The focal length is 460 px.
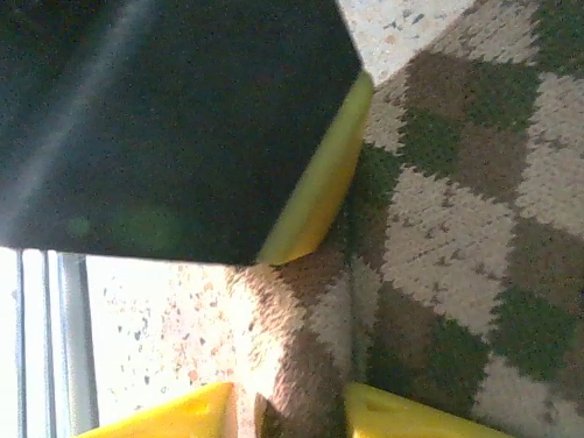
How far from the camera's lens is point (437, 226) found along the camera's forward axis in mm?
97

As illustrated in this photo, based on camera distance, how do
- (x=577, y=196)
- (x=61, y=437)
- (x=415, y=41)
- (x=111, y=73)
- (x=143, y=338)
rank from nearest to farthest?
(x=111, y=73), (x=577, y=196), (x=415, y=41), (x=143, y=338), (x=61, y=437)

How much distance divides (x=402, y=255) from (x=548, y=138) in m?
0.036

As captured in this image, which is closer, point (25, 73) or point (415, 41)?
point (25, 73)

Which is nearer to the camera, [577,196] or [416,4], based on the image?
[577,196]

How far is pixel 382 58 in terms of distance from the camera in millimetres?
115

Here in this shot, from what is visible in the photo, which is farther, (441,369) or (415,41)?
(415,41)

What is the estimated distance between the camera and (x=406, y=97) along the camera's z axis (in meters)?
0.108

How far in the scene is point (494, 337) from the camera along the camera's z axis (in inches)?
3.33

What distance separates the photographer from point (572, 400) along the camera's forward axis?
0.075 meters

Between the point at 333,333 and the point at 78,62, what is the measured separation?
6.6 centimetres

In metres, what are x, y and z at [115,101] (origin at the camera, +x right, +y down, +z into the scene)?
(-0.020, -0.014, 0.053)

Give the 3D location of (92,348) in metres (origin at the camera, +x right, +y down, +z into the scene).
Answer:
(-0.080, 0.052, 0.178)

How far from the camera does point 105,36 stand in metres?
0.053

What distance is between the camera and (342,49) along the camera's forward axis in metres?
0.070

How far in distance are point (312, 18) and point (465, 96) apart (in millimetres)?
47

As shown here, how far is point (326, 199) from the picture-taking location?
8.3 cm

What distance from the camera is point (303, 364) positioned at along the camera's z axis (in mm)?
89

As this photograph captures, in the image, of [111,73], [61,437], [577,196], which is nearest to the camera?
[111,73]

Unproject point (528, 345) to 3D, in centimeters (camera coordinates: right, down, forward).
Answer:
(4.2, 2.3, 8.1)

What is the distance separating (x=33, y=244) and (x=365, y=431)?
2.10 inches

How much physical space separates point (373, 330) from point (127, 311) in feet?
0.339

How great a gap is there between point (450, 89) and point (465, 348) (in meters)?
0.055
